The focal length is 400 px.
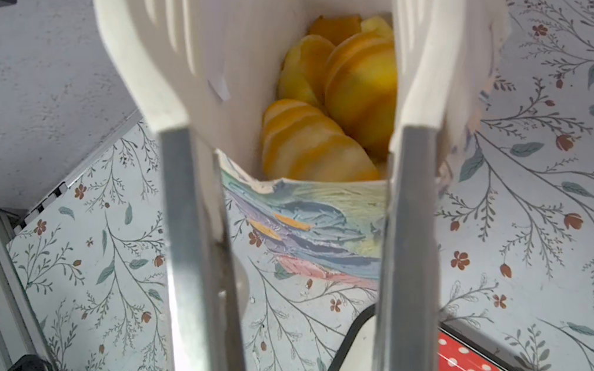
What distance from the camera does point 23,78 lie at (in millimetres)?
481

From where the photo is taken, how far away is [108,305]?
0.448 meters

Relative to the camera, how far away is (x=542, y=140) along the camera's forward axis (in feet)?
1.251

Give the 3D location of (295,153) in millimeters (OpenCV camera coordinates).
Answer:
(0, -18, 235)

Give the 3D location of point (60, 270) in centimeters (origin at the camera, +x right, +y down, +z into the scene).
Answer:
(-28.0, 9.5, 48.1)

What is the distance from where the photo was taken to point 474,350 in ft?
1.061

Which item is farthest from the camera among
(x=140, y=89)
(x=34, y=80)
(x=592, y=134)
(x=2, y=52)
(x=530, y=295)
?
(x=34, y=80)

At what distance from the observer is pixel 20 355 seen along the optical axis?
0.454 metres

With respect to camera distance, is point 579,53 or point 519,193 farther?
point 579,53

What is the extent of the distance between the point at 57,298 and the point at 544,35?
2.012ft

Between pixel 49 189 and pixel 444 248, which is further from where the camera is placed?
pixel 49 189

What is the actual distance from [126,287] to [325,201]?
36.7 centimetres

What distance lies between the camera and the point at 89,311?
0.452 metres

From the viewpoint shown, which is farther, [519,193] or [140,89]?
[519,193]

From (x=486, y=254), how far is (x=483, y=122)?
0.130 m

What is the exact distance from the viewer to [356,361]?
353mm

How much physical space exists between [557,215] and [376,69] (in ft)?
0.769

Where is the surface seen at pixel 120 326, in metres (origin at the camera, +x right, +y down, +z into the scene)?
(-0.190, 0.143, 0.435)

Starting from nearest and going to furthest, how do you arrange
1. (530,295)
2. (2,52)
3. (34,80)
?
1. (530,295)
2. (2,52)
3. (34,80)

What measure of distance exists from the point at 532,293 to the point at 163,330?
36.1 centimetres

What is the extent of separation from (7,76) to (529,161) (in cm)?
57.5

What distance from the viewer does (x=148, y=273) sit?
44.9 cm

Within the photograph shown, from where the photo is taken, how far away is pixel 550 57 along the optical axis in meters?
0.408
